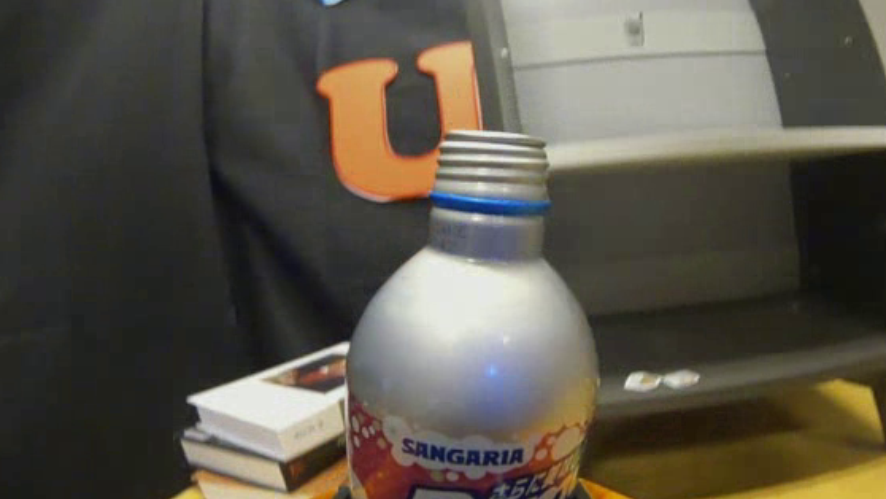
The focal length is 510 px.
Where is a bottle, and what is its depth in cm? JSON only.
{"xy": [473, 356], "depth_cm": 9.0}
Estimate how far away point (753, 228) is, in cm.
53.4
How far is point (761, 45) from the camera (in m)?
0.527
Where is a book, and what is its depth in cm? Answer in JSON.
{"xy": [269, 412], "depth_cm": 39.6}
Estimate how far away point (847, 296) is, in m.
0.423
